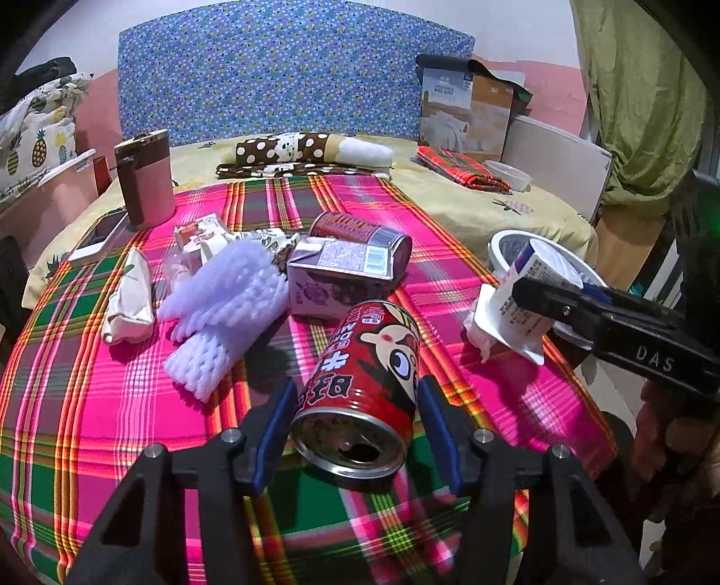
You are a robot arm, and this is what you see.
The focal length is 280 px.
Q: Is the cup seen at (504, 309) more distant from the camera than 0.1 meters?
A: yes
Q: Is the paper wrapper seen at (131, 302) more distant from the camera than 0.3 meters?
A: no
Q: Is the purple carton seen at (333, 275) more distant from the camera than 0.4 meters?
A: no
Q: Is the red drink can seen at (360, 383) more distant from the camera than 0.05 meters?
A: yes
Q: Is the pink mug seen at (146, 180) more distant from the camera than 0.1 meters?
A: yes
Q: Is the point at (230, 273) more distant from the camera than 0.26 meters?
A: no
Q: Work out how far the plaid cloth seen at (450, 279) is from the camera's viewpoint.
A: roughly 0.272 meters
